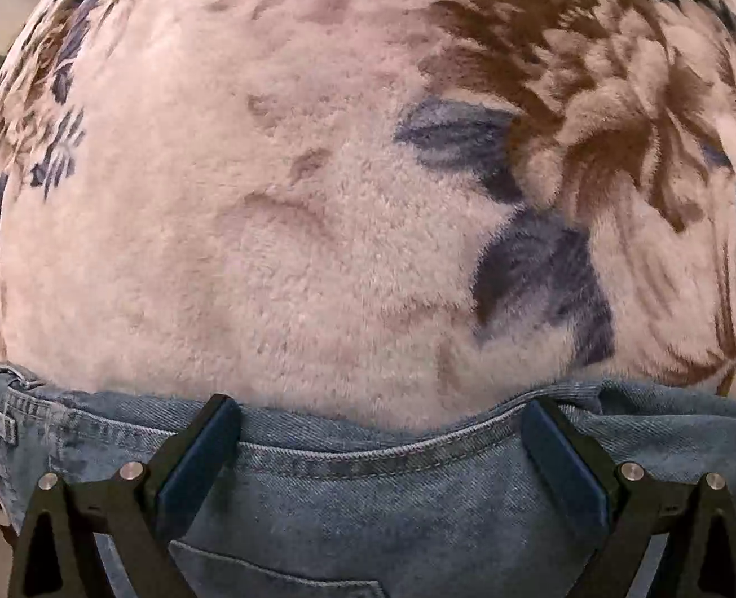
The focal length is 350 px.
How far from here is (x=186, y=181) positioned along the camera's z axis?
11.6 centimetres

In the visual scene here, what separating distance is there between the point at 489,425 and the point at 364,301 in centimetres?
5.5

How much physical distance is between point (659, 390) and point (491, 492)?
2.74 inches

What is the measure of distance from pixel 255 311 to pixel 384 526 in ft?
0.27

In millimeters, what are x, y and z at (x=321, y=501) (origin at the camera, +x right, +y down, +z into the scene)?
(-15, 62, 92)

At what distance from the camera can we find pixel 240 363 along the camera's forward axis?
0.12 meters

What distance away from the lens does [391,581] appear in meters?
0.09

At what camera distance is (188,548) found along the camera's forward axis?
92 millimetres

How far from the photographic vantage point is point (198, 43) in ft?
0.39

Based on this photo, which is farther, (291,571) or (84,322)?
(84,322)

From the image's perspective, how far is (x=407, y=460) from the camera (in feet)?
0.30

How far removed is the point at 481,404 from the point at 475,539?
0.154ft

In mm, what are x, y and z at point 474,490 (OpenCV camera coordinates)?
(32, 59, 91)

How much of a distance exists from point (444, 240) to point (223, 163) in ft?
0.28

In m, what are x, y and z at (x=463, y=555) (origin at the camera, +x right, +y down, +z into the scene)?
(0.031, 0.084, 0.087)

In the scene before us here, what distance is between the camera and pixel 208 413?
9.0 centimetres

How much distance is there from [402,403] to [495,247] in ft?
0.20

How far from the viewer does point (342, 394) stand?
112mm

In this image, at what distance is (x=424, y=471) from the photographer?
92 millimetres
